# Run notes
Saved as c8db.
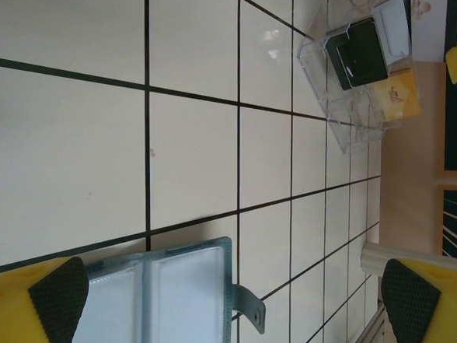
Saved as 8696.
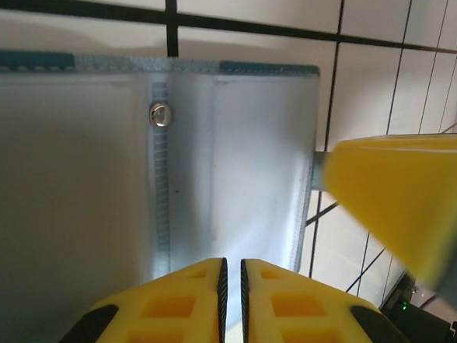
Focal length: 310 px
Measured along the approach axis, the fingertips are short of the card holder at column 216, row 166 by 22 mm.
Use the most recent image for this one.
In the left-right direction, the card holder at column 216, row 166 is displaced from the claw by 6 mm left.
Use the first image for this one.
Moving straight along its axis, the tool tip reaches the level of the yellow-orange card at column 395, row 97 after 359 mm.
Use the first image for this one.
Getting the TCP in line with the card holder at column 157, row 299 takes 49 mm left and 98 mm down.
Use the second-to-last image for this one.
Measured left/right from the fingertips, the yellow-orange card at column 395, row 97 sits 230 mm right.
